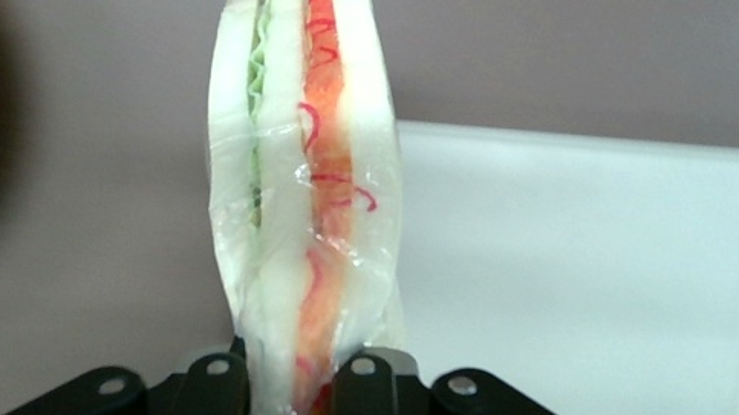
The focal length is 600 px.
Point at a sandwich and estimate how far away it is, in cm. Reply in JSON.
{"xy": [305, 198], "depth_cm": 14.0}
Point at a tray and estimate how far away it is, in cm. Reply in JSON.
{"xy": [595, 291], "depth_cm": 41.6}
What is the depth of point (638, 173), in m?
0.407
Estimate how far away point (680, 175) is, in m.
0.410
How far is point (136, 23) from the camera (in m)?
0.369
